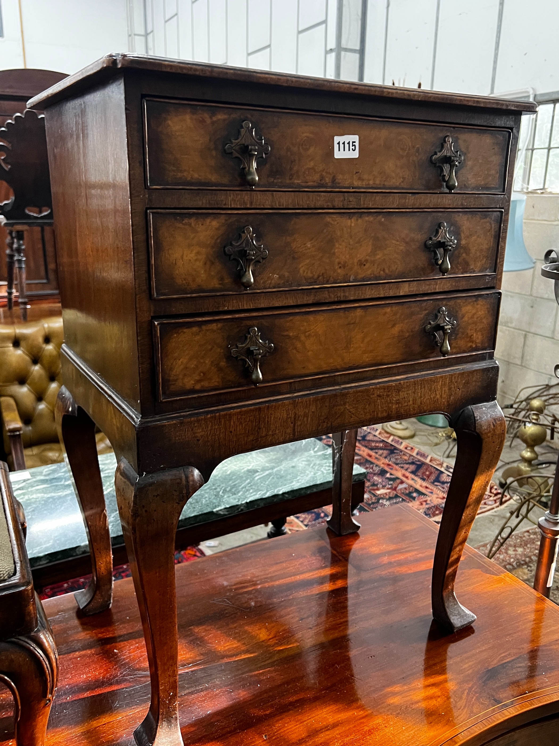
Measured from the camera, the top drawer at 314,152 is 1.114 meters away.
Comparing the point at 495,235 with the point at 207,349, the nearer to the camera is the point at 207,349.
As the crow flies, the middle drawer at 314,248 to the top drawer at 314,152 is 0.113 meters.
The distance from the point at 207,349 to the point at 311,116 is 0.296 meters.
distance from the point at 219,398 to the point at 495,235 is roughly 0.458 meters
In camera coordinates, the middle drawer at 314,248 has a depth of 1.145 meters.
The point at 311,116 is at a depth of 1.099 meters.
